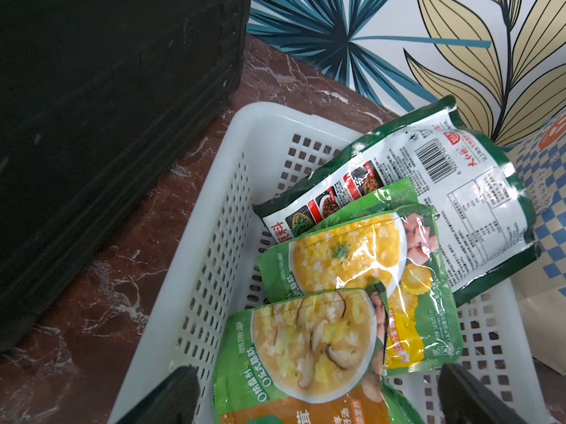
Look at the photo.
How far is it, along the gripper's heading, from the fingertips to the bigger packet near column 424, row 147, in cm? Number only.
17.1
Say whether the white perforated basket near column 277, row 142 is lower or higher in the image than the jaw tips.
higher
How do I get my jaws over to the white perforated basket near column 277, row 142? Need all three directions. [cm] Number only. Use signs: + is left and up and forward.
[+3.7, +4.2, +19.1]
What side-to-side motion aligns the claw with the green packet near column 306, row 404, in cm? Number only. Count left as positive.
+0.8
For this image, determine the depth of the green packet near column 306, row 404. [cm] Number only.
19.1
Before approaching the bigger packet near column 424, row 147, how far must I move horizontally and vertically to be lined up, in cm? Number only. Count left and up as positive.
[-9.3, +4.1]
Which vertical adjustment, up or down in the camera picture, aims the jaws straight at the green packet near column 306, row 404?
down
